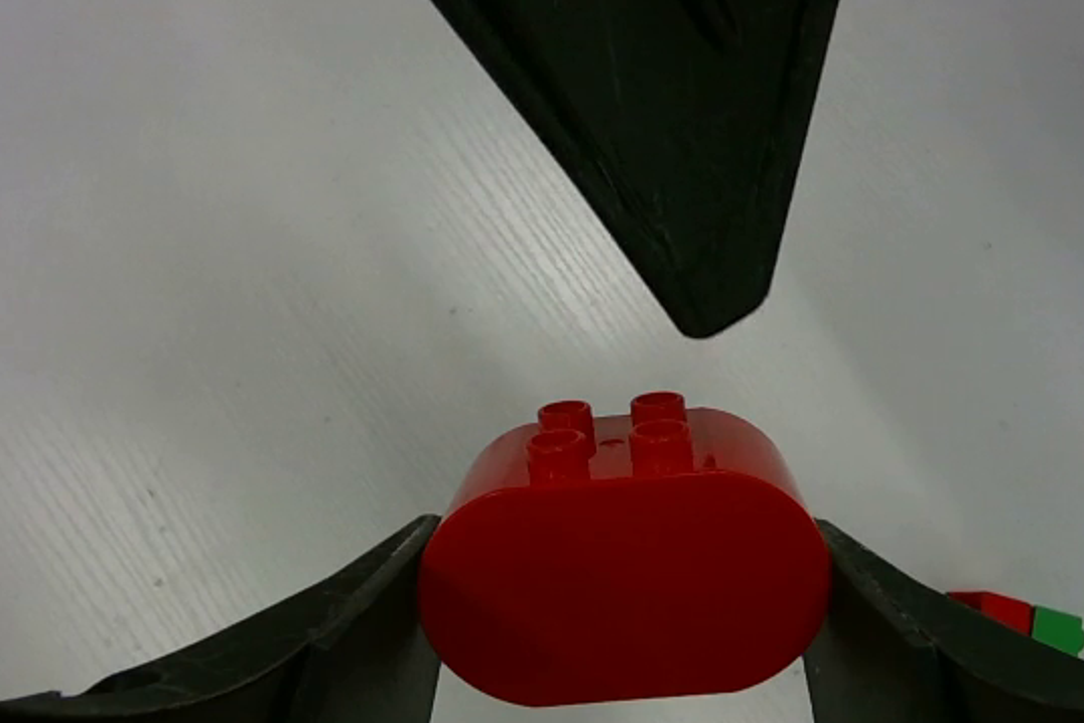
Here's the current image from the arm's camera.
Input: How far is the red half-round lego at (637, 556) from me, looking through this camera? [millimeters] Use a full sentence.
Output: The red half-round lego at (637, 556) is at a depth of 116 millimeters.
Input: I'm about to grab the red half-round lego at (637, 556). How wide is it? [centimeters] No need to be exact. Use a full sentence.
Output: A gripper closing on the red half-round lego at (637, 556) needs an opening of about 6 centimeters.
